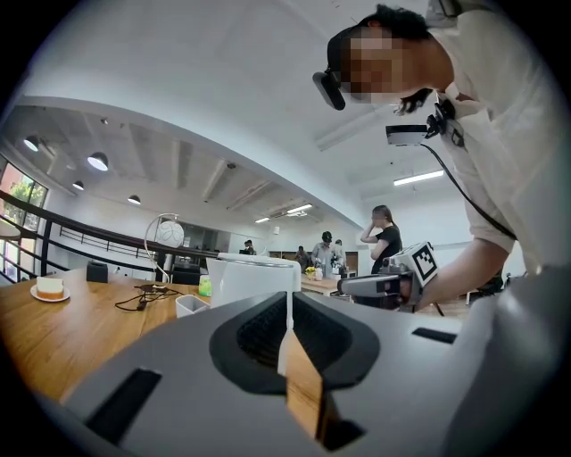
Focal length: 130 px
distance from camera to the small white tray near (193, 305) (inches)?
15.6 in
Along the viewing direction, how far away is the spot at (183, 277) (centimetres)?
118.6 cm
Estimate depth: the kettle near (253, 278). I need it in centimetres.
16.9 cm
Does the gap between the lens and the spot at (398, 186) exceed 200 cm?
yes
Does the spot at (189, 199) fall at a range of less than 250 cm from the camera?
no
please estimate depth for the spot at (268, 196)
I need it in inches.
210.8 in
